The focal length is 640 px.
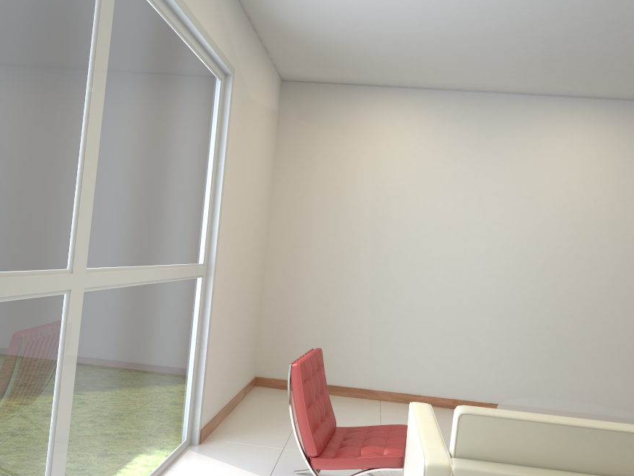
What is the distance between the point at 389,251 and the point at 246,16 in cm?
280

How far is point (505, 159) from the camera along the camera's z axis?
6493 mm

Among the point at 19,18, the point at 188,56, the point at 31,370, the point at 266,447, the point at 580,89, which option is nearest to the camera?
the point at 19,18

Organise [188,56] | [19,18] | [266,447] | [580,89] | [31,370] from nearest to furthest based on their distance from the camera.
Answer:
1. [19,18]
2. [31,370]
3. [188,56]
4. [266,447]
5. [580,89]

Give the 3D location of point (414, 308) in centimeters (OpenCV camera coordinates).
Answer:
(98, 70, 653)

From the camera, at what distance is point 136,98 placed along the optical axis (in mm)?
3053

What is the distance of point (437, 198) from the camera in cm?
654

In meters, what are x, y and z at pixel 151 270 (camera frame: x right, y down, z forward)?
(-0.89, 0.17, 3.45)

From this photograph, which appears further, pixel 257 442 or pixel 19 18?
pixel 257 442

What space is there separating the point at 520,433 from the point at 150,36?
2440mm

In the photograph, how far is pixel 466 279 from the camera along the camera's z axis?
6.49 metres

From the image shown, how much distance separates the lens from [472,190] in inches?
256

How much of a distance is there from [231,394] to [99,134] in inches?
134

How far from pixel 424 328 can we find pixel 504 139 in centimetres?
206

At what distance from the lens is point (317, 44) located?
215 inches

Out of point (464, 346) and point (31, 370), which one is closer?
point (31, 370)

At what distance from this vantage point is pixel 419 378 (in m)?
6.51

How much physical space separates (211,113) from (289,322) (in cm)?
287

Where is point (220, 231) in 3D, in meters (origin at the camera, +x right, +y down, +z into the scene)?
(-0.70, -0.05, 4.65)

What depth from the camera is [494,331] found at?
6.46 meters

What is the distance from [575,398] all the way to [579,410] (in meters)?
1.46

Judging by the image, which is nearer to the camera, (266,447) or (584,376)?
(266,447)

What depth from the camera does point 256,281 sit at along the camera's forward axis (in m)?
6.27
